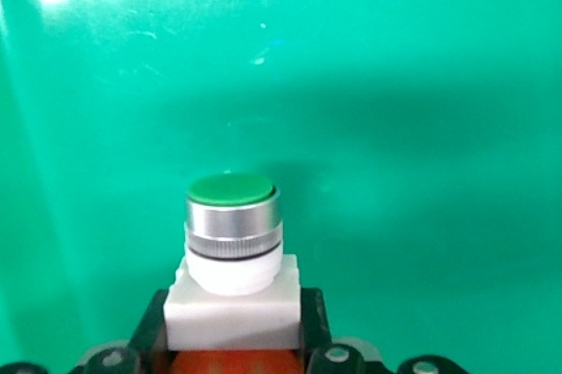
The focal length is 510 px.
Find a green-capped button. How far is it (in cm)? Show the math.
Position in the image: (224, 189)
Edge pixels: (188, 190), (274, 190)
Span in the image = 274 - 188 = 86 px
Physical span ≈ 2.4 cm
Depth = focal length × physical span / span in the image = 510 × 2.4 / 86 = 14.2 cm
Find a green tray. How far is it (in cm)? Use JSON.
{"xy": [421, 29], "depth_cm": 17.9}
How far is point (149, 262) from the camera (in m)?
0.205
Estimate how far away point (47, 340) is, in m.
0.198
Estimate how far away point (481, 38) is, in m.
0.179
